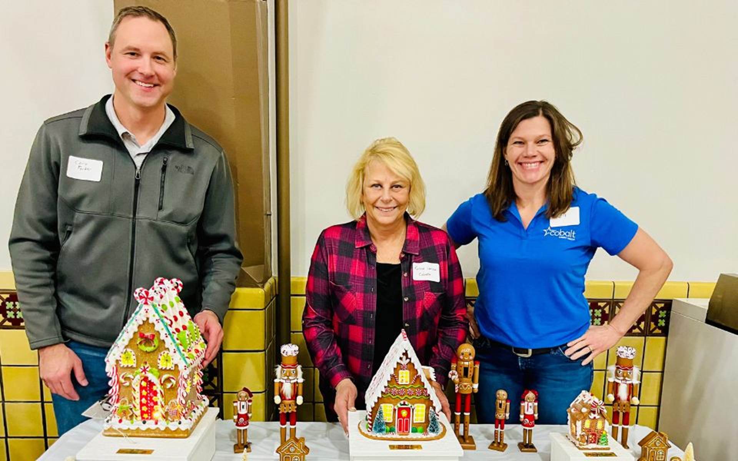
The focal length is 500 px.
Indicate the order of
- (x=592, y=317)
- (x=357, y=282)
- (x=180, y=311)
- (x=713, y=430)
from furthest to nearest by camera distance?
(x=592, y=317)
(x=713, y=430)
(x=357, y=282)
(x=180, y=311)

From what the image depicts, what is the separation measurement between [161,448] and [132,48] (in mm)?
1095

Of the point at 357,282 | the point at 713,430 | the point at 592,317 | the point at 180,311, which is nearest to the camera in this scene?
the point at 180,311

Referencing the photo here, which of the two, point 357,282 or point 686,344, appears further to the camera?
point 686,344

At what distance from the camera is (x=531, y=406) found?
1378mm

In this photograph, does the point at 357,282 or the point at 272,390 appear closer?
the point at 357,282

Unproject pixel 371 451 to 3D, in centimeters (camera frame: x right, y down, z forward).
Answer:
(1, 53, 119)

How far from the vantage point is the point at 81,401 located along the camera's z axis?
62.2 inches

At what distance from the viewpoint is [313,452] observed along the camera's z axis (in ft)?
4.44

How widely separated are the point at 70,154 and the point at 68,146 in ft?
0.08

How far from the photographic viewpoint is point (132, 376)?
1.25 metres

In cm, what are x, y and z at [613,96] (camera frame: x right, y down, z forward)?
(106, -58, 216)

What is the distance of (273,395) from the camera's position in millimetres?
2139

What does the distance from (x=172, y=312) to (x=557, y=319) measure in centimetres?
117

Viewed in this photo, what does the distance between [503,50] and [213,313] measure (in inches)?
62.1

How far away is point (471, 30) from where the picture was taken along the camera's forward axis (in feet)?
6.91

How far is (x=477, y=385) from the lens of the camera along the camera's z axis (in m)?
1.55

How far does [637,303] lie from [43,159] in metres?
1.96

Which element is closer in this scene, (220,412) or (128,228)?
(128,228)

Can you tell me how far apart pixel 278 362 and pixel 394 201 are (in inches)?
44.7

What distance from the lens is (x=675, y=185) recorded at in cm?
222

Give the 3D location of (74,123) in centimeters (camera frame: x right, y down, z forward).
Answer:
(-90, -33, 153)

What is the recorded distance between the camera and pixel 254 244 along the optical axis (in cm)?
198
